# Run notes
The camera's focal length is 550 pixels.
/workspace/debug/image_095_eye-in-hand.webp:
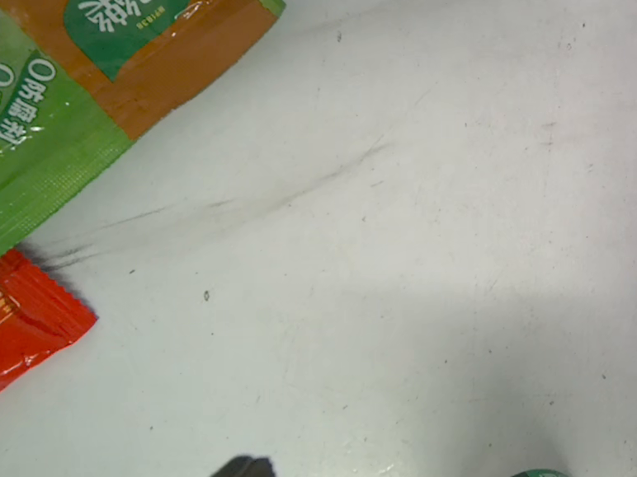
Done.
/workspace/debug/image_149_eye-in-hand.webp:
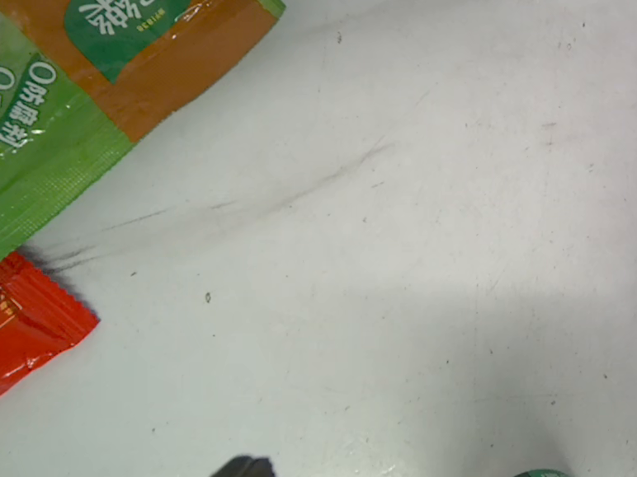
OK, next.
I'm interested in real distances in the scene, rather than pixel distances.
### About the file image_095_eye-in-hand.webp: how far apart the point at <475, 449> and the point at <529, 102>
I get 140 millimeters.

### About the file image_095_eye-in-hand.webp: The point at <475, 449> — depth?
It's about 239 millimeters away.

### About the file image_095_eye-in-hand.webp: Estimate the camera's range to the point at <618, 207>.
That's 231 millimeters.

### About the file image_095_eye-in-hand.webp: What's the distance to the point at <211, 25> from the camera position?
The depth is 199 millimeters.

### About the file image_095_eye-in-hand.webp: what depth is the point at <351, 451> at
Around 235 millimeters.

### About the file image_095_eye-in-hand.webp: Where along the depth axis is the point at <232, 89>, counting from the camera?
216 millimeters or so.

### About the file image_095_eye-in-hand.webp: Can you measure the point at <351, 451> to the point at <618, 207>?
roughly 148 millimeters

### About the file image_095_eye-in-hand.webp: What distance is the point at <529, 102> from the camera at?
Its depth is about 222 millimeters.

